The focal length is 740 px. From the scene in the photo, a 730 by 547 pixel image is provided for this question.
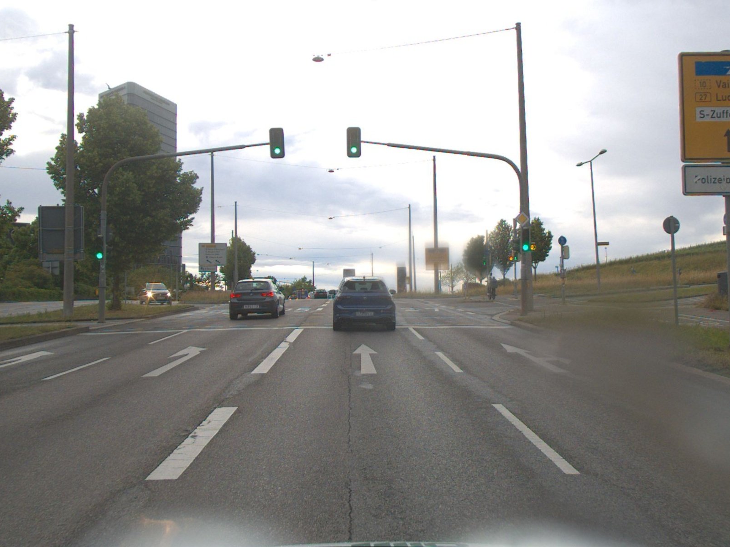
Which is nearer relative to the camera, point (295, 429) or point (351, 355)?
point (295, 429)

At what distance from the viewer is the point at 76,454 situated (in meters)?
6.48

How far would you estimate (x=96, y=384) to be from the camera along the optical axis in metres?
11.0

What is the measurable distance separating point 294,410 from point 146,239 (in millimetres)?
27482

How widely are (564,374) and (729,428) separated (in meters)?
3.98

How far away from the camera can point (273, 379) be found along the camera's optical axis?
11009 millimetres

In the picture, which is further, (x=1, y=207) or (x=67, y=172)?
(x=67, y=172)

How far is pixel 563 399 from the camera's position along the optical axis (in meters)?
9.02

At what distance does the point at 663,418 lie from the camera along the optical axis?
7.87 meters

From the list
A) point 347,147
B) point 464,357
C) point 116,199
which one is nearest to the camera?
point 464,357

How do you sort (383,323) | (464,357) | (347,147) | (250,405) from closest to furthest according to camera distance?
(250,405)
(464,357)
(383,323)
(347,147)

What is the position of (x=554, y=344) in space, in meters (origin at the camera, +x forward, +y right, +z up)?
(16.30, 4.20, -1.49)

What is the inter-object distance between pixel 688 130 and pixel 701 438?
7.08 m

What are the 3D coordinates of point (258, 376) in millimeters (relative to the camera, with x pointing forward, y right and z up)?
(11231, -1616, -1500)

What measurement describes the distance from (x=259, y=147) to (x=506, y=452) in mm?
22323

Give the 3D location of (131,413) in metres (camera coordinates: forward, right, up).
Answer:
(8.45, -2.67, -1.53)

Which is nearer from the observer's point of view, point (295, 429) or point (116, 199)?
point (295, 429)

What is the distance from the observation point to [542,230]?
63.3 metres

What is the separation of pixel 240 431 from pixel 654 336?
35.1 ft

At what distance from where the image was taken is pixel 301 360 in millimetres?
13320

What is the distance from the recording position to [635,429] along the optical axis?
730 centimetres

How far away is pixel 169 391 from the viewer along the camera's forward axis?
1009 cm

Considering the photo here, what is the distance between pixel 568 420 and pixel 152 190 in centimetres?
2923
